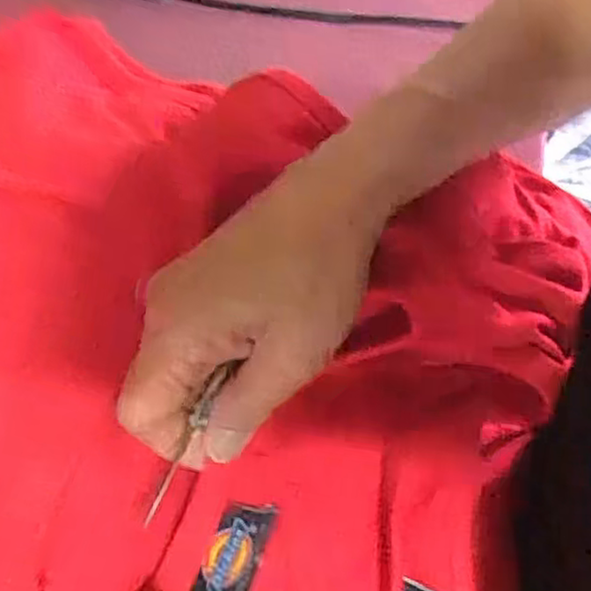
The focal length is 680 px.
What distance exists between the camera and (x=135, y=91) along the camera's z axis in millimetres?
365

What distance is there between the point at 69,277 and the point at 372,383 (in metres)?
0.14

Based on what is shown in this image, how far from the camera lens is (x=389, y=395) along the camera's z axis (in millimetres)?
302

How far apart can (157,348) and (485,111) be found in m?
0.17

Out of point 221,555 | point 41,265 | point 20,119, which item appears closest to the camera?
point 221,555

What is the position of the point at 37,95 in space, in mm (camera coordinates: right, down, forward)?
(-129, -101, 350)

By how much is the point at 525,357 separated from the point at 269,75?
0.560ft

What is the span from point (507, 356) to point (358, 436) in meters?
0.07

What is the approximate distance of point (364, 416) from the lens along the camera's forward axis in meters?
0.30

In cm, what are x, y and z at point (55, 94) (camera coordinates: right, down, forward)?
(-12.0, -10.1, 35.0)

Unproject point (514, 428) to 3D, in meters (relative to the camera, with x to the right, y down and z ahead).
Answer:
(0.100, 0.061, 0.307)

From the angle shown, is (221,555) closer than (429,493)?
Yes

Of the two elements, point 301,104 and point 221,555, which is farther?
point 301,104

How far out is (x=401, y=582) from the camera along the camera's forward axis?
11.75 inches

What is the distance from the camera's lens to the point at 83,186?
1.007 ft

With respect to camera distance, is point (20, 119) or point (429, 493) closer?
point (429, 493)

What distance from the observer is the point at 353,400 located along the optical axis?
30.2 centimetres

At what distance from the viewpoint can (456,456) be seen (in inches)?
12.03

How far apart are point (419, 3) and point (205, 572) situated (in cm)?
51.3

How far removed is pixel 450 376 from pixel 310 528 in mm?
89

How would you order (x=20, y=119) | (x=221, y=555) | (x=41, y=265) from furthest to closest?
1. (x=20, y=119)
2. (x=41, y=265)
3. (x=221, y=555)

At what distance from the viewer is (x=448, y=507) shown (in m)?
0.31

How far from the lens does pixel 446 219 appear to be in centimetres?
29.9
